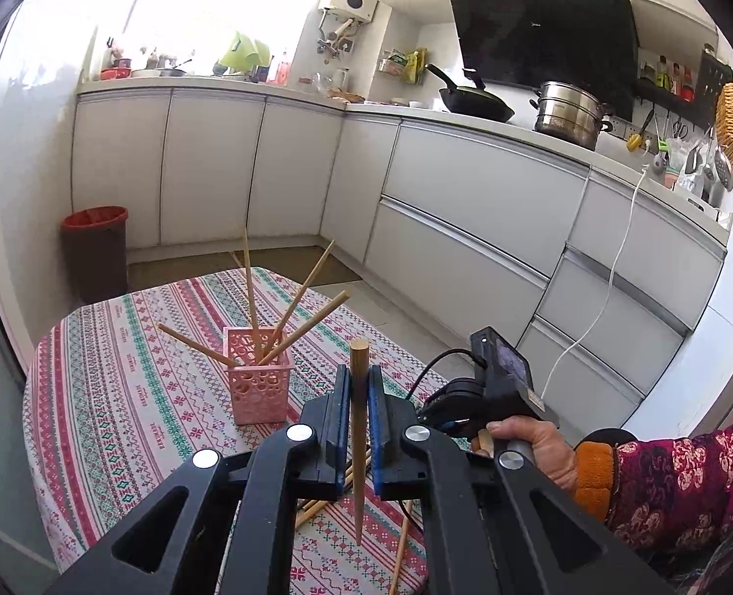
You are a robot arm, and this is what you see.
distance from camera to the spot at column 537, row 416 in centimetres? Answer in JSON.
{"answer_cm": 21}
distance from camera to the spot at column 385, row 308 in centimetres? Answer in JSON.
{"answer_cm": 121}
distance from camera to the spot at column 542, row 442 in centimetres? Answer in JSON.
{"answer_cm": 20}
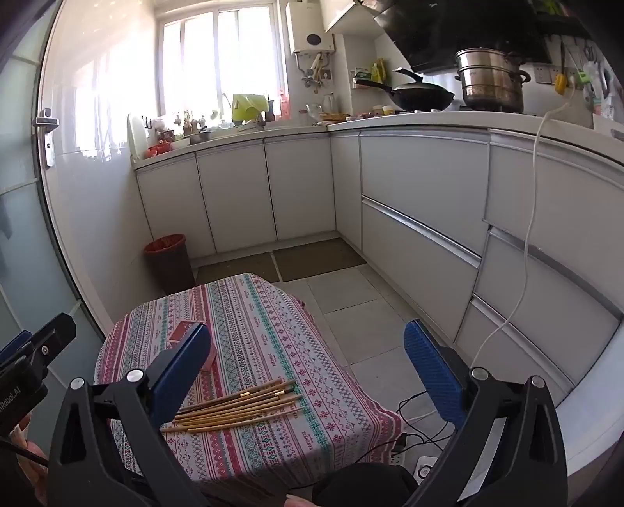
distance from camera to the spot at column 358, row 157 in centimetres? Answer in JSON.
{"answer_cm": 106}
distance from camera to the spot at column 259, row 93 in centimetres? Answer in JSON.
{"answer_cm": 147}
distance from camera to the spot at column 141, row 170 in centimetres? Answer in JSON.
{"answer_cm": 110}
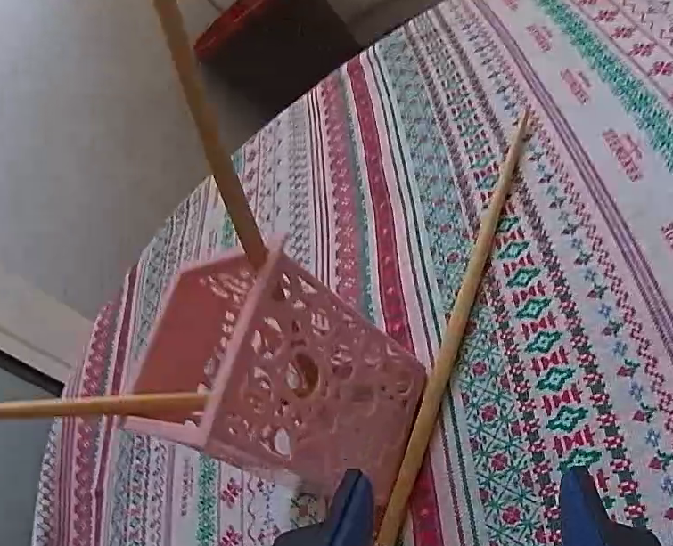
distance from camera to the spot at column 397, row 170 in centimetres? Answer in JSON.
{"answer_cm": 34}
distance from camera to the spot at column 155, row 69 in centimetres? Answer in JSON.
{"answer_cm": 91}
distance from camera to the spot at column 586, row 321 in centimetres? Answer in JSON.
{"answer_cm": 20}
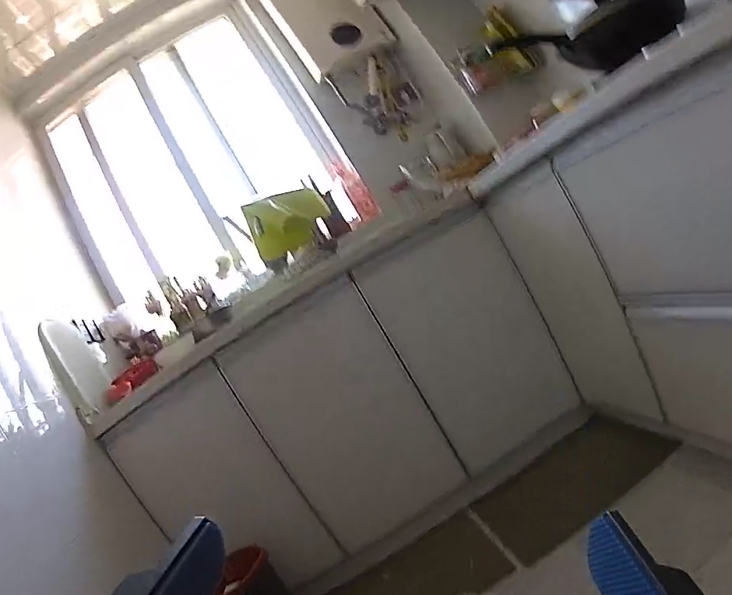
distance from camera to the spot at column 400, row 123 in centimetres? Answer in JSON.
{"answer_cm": 178}
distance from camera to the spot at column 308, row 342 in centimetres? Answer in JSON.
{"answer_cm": 118}
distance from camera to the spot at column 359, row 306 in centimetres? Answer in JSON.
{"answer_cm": 120}
